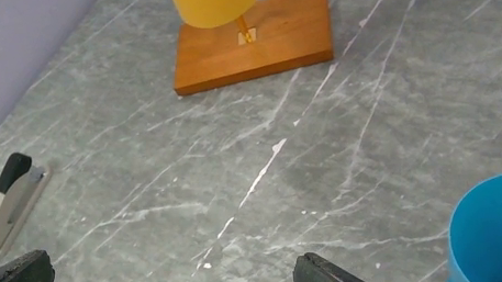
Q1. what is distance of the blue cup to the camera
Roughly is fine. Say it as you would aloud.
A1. Thirty-one centimetres.

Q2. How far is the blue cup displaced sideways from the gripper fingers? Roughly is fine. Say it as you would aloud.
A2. Twenty-two centimetres to the right.

